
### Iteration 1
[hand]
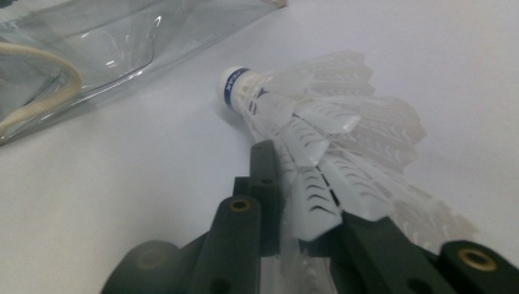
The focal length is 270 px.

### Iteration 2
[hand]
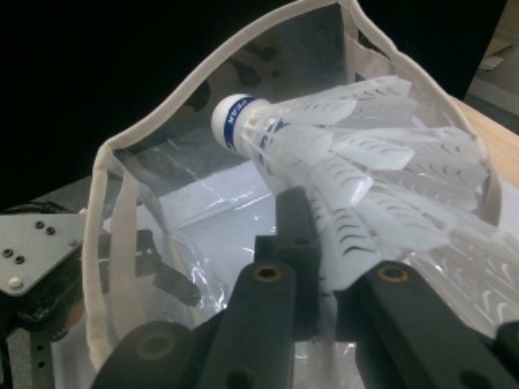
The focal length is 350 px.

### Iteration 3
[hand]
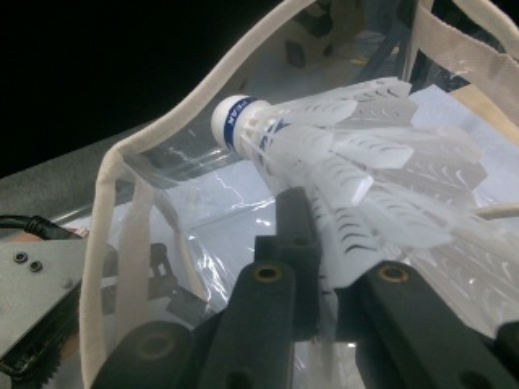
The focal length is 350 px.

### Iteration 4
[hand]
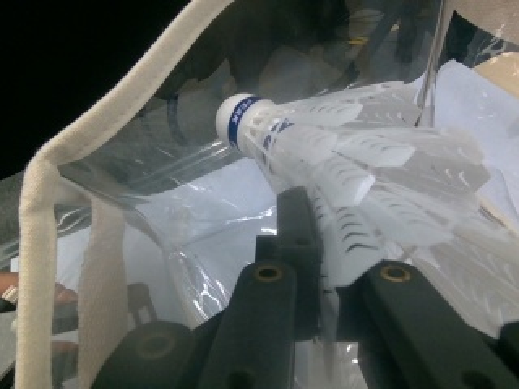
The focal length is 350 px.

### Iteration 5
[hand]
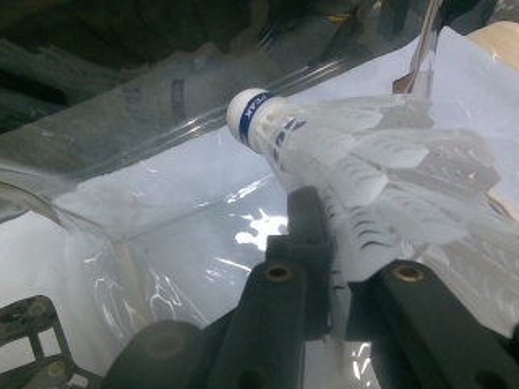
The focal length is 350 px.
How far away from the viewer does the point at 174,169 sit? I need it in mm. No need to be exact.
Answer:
284 mm
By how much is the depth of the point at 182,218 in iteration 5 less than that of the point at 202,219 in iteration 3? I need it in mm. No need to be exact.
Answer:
104 mm
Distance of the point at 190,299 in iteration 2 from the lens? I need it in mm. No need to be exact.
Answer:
286 mm
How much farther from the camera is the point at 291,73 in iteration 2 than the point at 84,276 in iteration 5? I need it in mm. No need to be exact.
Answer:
73 mm
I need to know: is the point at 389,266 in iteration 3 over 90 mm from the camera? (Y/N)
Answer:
N
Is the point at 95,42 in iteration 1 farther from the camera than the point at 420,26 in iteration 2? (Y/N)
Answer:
N
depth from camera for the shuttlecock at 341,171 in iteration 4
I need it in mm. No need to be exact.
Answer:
119 mm
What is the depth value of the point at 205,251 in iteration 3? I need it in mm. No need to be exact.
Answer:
337 mm
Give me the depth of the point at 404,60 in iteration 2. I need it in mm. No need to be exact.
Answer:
207 mm
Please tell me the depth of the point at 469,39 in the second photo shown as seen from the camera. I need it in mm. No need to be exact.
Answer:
1069 mm
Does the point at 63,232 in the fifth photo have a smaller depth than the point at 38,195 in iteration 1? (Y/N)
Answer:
N
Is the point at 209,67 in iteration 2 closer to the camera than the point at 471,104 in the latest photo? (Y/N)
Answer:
Y
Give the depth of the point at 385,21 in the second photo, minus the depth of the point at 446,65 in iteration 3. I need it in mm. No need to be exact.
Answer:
730 mm
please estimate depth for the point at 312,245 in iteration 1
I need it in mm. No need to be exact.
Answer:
69 mm
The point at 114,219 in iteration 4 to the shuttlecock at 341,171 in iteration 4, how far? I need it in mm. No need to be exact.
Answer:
93 mm
